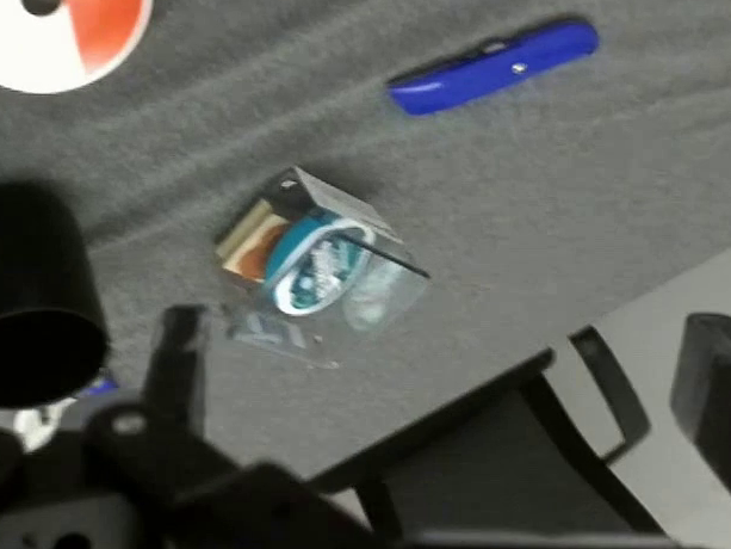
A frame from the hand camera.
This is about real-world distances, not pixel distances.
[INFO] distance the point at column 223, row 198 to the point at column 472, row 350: 34.9 cm
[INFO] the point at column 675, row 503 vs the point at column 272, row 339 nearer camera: the point at column 272, row 339
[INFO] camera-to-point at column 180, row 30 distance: 45.2 cm
